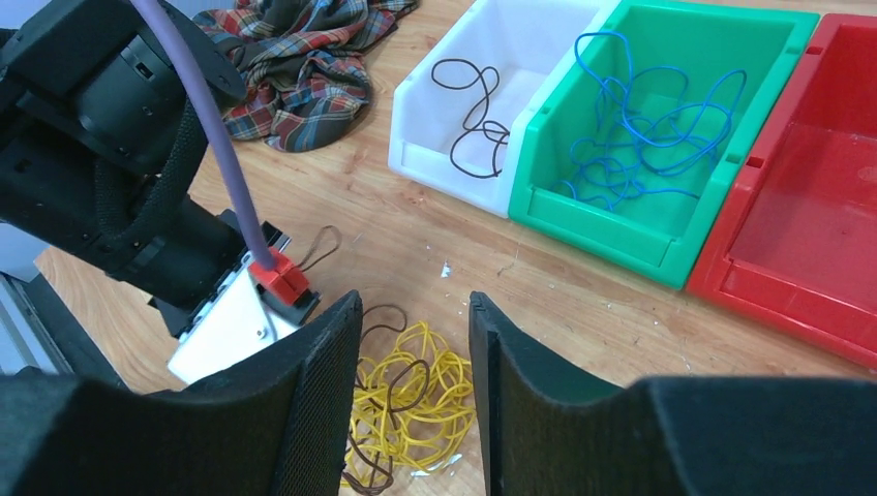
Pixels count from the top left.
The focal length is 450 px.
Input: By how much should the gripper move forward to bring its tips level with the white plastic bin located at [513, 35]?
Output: roughly 328 millimeters
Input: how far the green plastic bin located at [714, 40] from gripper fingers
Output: roughly 297 millimeters
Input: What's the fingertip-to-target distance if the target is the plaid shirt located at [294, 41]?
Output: roughly 427 millimeters
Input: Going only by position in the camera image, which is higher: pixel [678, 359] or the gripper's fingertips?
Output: the gripper's fingertips
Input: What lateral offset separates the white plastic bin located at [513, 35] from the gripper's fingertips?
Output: 77 millimeters to the right
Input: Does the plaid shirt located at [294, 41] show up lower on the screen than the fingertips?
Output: no
